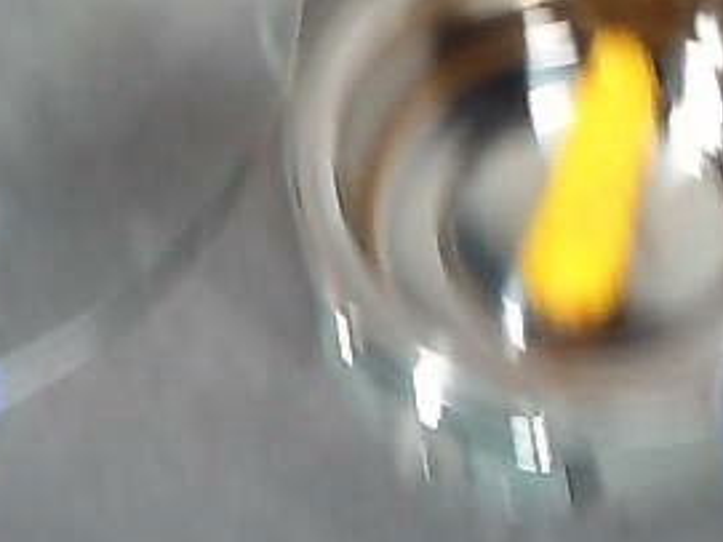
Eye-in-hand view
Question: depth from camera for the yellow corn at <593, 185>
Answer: about 490 millimeters

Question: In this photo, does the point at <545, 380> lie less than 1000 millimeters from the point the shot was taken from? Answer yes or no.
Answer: yes

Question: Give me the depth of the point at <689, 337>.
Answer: about 508 millimeters

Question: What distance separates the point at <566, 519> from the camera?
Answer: about 521 millimeters

